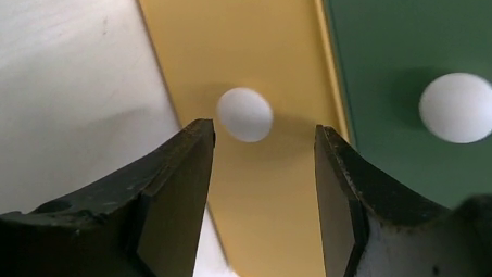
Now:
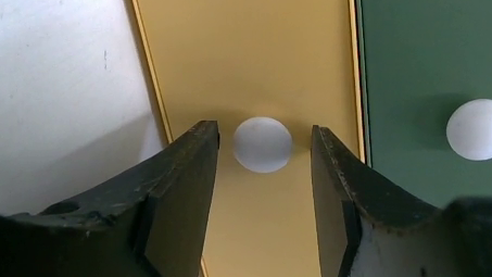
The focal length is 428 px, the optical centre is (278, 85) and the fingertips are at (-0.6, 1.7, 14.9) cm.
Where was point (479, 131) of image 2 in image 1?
[456, 110]
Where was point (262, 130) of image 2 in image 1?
[244, 101]
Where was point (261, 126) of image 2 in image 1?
[243, 97]
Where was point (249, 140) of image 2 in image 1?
[233, 110]
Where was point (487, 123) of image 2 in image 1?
[465, 100]
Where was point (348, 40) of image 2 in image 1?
[315, 20]
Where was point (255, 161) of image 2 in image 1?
[241, 130]
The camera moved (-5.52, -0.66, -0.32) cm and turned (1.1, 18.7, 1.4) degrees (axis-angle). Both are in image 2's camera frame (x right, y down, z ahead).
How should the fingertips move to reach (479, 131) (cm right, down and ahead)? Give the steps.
Same point in image 1: (456, 110)
Lens distortion: small
Corrected for the turn = (456, 110) rotated by (-1.1, -18.7, -1.4) degrees = (308, 114)
Disparity in x = 308 - 479 = -171 px
Pixels from centre = 308 - 278 = 30 px
Depth = (focal length * move right - pixels from centre * move ahead) / disparity = (428 * (-5.52) - 30 * (-0.32)) / (-171) = (-2362.56 - (-9.6)) / (-171) = -2352.96 / (-171) = 13.8 cm
Right of the camera = (x - centre x) * depth / focal length = (479 - 278) * 13.8 / 428 = 6.5 cm
Down from the camera = (y - centre y) * depth / focal length = (131 - 85) * 13.8 / 428 = 1.5 cm
From the fingertips = (right, down, depth) - fingertips = (6.5, 1.5, 13.8) - (-0.6, 1.7, 14.9) = (7.1, -0.2, -1.1) cm
Would the fingertips close on that exact spot? no
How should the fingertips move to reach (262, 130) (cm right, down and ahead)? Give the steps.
Same point in image 1: (244, 101)
Lens distortion: small
Corrected for the turn = (244, 101) rotated by (-1.1, -18.7, -1.4) degrees = (95, 114)
Disparity in x = 95 - 262 = -167 px
Pixels from centre = 95 - 278 = -183 px
Depth = (focal length * move right - pixels from centre * move ahead) / disparity = (428 * (-5.52) - (-183) * (-0.32)) / (-167) = (-2362.56 - 58.56) / (-167) = -2421.12 / (-167) = 14.5 cm
Right of the camera = (x - centre x) * depth / focal length = (262 - 278) * 14.5 / 428 = -0.5 cm
Down from the camera = (y - centre y) * depth / focal length = (130 - 85) * 14.5 / 428 = 1.5 cm
From the fingertips = (right, down, depth) - fingertips = (-0.5, 1.5, 14.5) - (-0.6, 1.7, 14.9) = (0.1, -0.2, -0.4) cm
Would the fingertips close on that exact spot? yes
